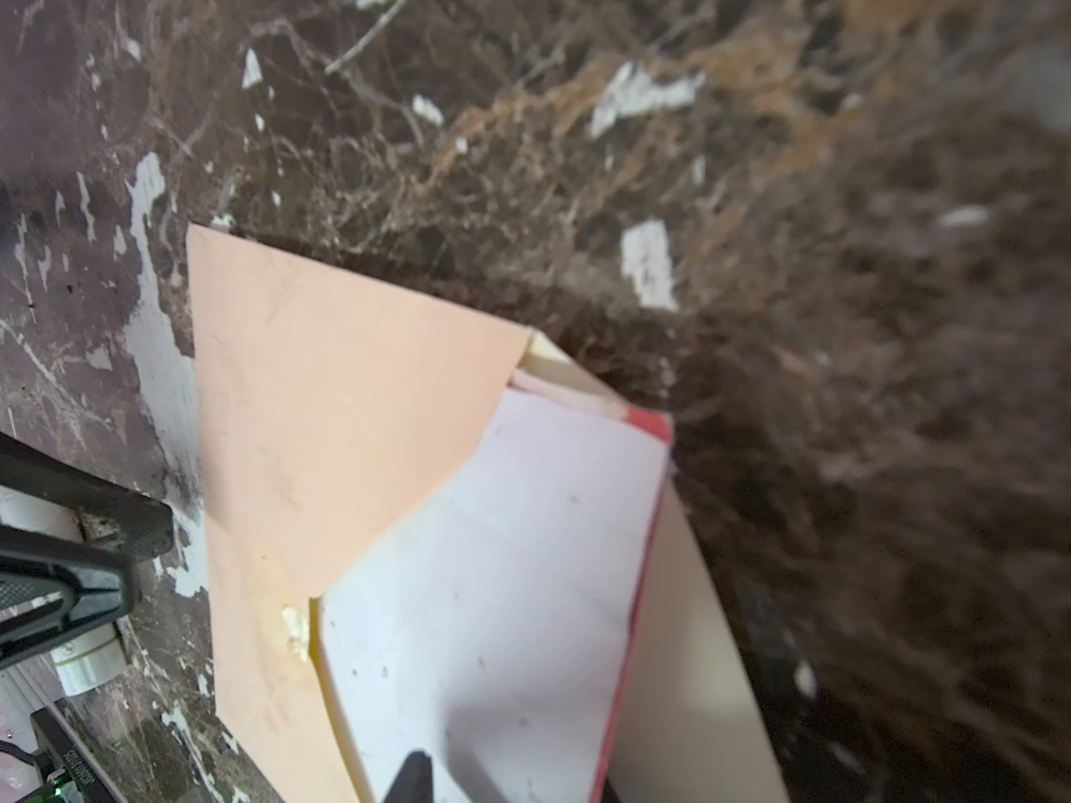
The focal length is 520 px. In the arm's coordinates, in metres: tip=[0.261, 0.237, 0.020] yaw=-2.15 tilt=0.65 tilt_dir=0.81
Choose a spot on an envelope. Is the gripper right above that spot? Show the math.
Envelope: at (359, 382)
Where the gripper would land: (492, 735)
Gap right in the image ≈ -0.039 m
Gap up in the image ≈ 0.053 m
Image right, in the arm's axes = (cos(yaw), sin(yaw)) = (cos(-2.15), sin(-2.15)) = (-0.547, -0.837)
Image up, in the arm's axes = (-sin(yaw), cos(yaw)) = (0.837, -0.547)
Move = gap right × image right + gap up × image up = -0.039 × (-0.547, -0.837) + 0.053 × (0.837, -0.547) = (0.066, 0.004) m
Goal = tip + move = (0.261, 0.237) + (0.066, 0.004) = (0.327, 0.241) m
Length of the move = √(0.066² + 0.004²) = 0.066 m
Lined up (within 0.02 m)? 0.066 ≥ 0.02, so no
